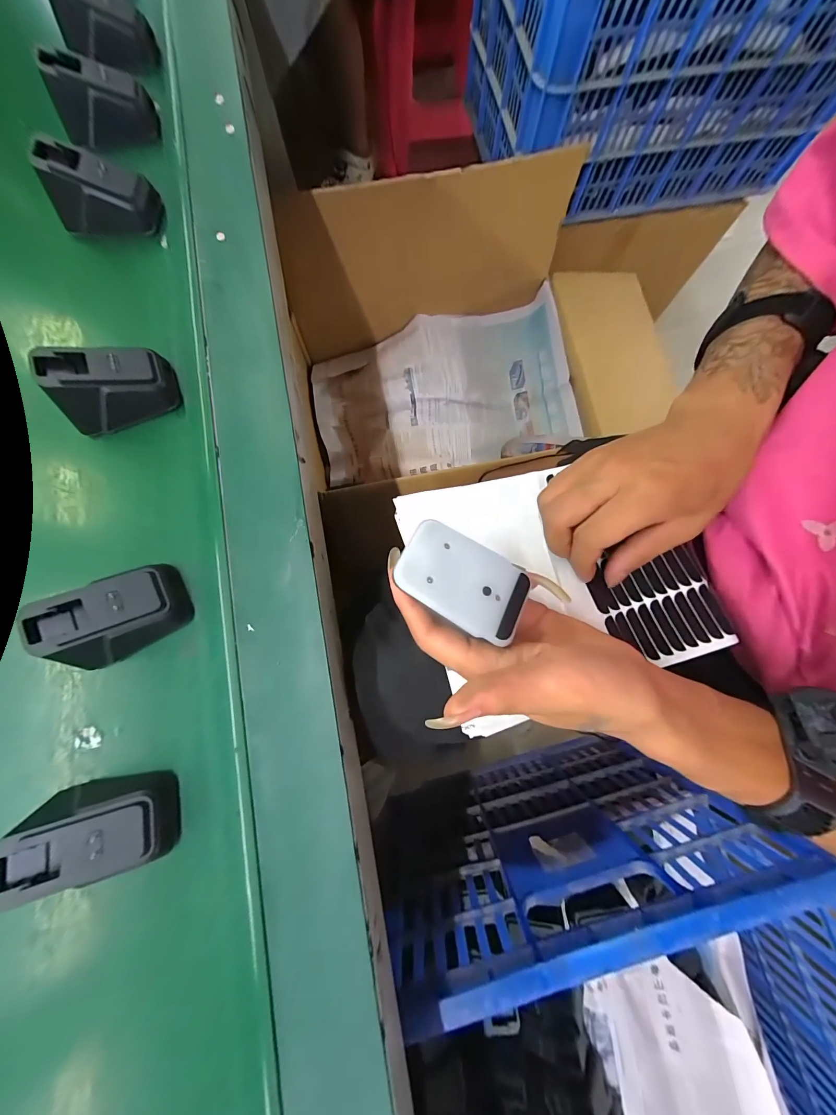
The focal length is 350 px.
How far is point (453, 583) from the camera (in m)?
0.178
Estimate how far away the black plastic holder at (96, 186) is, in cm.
26.5
